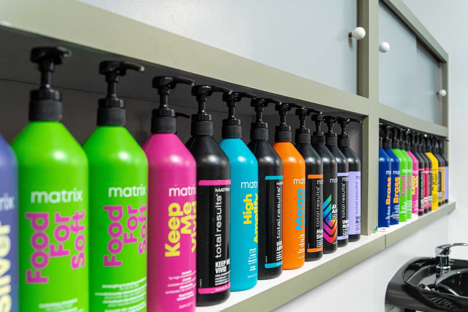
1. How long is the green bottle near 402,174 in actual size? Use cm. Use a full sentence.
Tip to tip, the green bottle near 402,174 measures about 27 centimeters.
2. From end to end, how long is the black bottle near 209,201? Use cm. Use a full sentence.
The maximum extent of the black bottle near 209,201 is roughly 32 centimeters.
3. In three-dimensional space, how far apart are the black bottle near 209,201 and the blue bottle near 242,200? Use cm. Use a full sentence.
In the real scene, the black bottle near 209,201 and the blue bottle near 242,200 are separated by 9 centimeters, point to point.
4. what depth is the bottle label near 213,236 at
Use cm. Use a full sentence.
The distance from the camera to the bottle label near 213,236 is 86 centimeters.
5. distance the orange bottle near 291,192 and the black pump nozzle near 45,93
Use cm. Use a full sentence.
The black pump nozzle near 45,93 lies at a distance from the orange bottle near 291,192 of about 51 centimeters.
